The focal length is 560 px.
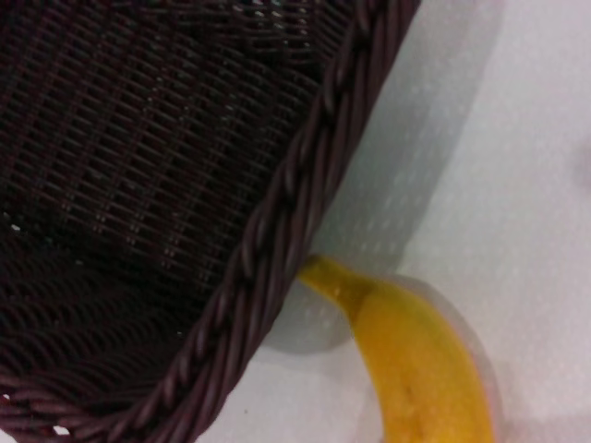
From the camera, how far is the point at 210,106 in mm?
267

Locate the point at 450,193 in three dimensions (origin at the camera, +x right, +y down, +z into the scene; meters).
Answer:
(0.065, -0.013, 0.244)

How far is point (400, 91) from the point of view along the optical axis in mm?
258

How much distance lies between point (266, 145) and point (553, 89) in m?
0.127

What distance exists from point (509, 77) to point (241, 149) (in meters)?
0.123

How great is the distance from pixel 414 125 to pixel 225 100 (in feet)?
0.292

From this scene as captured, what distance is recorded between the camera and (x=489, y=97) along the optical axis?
0.247m

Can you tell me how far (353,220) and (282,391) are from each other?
0.274 feet

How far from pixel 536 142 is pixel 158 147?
0.561ft

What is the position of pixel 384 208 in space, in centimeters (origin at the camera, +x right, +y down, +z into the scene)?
(3.7, -0.7, 25.1)

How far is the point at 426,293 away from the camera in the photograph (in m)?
0.239

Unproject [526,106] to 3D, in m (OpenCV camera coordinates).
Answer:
(0.097, -0.050, 0.243)

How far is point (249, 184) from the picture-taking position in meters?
0.260

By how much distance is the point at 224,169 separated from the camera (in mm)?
262

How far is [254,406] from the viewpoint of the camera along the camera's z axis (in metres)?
0.256

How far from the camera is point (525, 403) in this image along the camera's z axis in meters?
0.223

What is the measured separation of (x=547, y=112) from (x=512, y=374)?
111 millimetres

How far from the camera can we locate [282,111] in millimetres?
264
